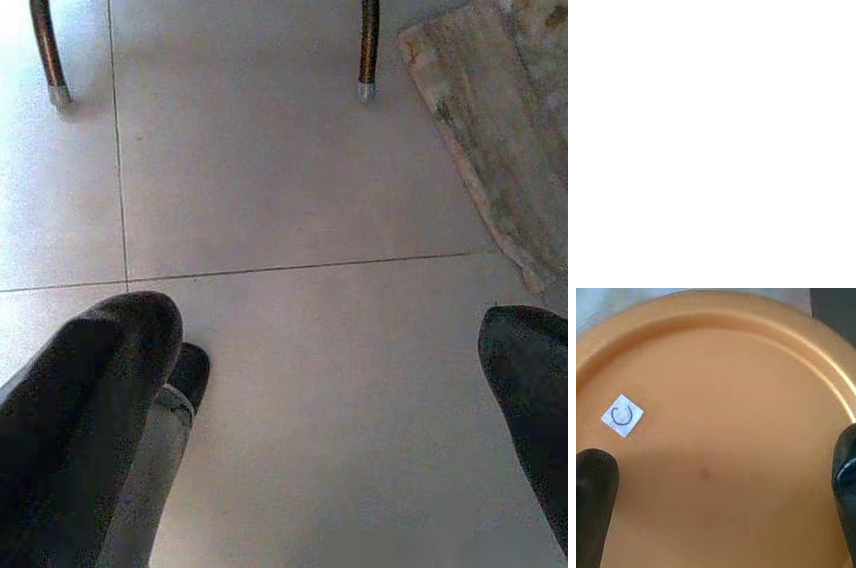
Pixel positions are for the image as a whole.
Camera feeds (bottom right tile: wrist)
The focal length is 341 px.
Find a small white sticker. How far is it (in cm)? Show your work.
Location: (621, 416)
Edge pixels: (612, 428), (633, 402)
Size in the image = √((633 - 612)² + (428 - 402)²) = 33 px
Physical size ≈ 1.1 cm
Distance = focal length × physical size / size in the image = 341 × 1.1 / 33 = 11.4 cm
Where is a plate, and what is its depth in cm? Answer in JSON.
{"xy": [712, 383], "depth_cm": 11.4}
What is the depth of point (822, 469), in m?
0.106
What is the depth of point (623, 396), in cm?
11.3
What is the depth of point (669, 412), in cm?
11.2
